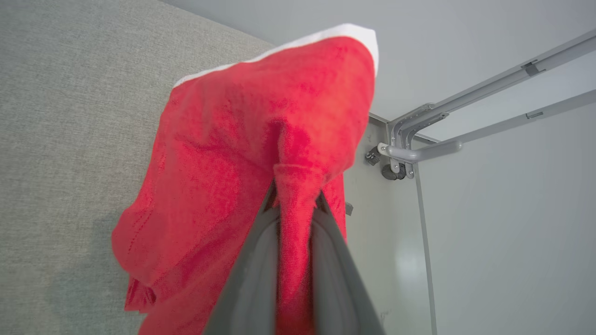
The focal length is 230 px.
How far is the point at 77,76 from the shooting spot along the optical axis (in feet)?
0.561

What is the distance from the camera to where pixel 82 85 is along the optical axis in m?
0.171

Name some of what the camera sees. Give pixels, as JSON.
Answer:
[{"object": "red garment", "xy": [219, 158]}]

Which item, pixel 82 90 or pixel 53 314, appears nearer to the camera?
pixel 53 314

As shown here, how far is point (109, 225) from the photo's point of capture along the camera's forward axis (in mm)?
157

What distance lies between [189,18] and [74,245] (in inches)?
9.52

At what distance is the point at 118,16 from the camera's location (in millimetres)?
204

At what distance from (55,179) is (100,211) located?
36mm

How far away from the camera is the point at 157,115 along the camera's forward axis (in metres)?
0.195

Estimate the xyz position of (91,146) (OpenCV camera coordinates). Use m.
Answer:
(-0.151, -0.014, 0.164)

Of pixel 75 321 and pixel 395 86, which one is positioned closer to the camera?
pixel 75 321

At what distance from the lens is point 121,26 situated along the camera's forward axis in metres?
0.203

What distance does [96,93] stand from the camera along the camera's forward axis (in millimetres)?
174

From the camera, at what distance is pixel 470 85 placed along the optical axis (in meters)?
0.752

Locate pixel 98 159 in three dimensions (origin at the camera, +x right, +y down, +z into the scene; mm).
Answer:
(-146, -4, 164)

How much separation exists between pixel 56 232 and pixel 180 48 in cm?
18.8

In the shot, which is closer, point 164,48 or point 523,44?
point 164,48
